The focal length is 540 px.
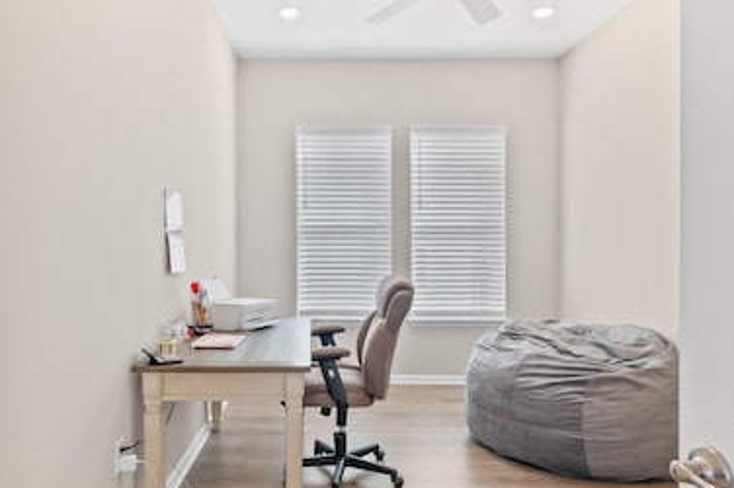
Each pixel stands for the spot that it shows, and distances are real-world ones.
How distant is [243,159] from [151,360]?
10.4 feet

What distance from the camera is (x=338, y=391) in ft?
8.67

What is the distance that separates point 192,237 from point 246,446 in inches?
52.4

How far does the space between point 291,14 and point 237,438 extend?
3.00 metres

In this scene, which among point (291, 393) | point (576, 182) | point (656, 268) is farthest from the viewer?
point (576, 182)

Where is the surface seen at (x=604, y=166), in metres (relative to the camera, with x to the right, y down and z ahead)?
(1.80, -0.58, 4.47)

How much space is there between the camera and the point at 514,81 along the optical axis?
5189mm

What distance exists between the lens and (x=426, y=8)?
405 centimetres

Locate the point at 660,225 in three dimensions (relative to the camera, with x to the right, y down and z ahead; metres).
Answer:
(1.90, -0.11, 3.81)

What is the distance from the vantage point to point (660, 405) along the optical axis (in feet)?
9.89

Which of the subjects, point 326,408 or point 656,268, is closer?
point 326,408

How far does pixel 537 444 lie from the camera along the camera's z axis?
10.1 ft

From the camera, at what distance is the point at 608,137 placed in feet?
14.5

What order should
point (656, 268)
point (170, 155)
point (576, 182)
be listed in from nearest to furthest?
point (170, 155) → point (656, 268) → point (576, 182)

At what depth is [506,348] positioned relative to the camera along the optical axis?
11.6 ft

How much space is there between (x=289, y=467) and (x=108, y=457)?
677 millimetres

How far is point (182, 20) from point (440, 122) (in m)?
2.74

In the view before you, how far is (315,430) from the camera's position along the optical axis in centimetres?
360

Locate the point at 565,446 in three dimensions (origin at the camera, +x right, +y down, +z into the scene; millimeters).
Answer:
(1041, 1086, 2982)

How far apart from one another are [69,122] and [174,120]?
48.9 inches

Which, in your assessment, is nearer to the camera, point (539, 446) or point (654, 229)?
point (539, 446)

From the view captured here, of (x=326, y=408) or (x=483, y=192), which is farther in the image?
(x=483, y=192)

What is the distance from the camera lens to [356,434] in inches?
141
